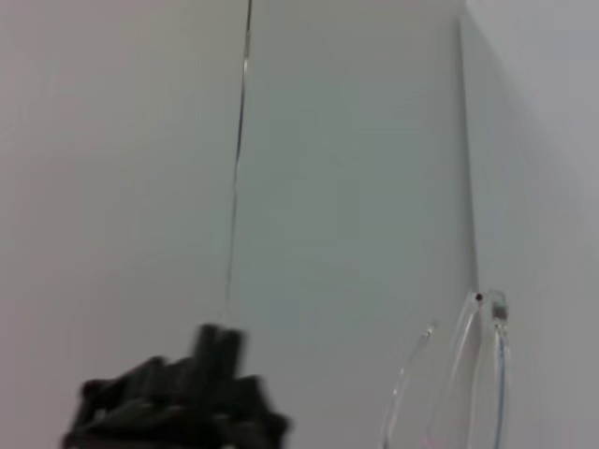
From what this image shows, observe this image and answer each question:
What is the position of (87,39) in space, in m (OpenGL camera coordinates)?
(-0.291, 0.248, -0.763)

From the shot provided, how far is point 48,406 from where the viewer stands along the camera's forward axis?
653 millimetres

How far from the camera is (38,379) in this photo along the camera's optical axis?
2.155 feet

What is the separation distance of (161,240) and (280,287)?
0.17m

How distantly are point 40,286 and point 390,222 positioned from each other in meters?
0.46

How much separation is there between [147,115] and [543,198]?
51.5cm

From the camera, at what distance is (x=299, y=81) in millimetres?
821

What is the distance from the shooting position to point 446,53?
897mm

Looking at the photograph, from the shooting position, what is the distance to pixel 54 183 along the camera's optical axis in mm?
709

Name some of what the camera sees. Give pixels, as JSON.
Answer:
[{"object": "clear glasses", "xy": [467, 374]}]

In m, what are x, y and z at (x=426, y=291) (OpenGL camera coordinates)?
(0.171, -0.093, -0.806)

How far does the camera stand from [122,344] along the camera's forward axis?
687 millimetres

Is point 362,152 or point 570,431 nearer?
point 570,431

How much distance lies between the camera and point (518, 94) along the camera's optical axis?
2.454 ft

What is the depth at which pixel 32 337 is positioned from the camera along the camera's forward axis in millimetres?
665

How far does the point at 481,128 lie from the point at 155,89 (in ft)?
1.52
